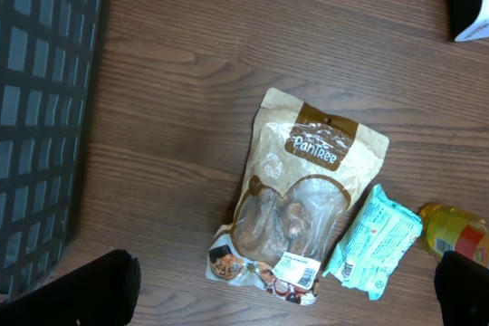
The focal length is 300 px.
Operator: If I want the fingers aimed exactly at the grey basket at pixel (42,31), how do I shift them without going forward? Roughly is fine. Write numbers in words.
Robot: left by sixteen centimetres and up by seven centimetres
Operator: How far ahead, along the approach direction, is the grey basket from the gripper fingers? Roughly is fine. Write numbers in words.
Robot: fifteen centimetres
Operator: Should the end effector go left or right so it's aligned with the teal pouch?
Robot: right
Operator: How far must the end effector move forward until its tips are level with the teal pouch? Roughly is fine. Write numbers in words.
Robot: twenty centimetres
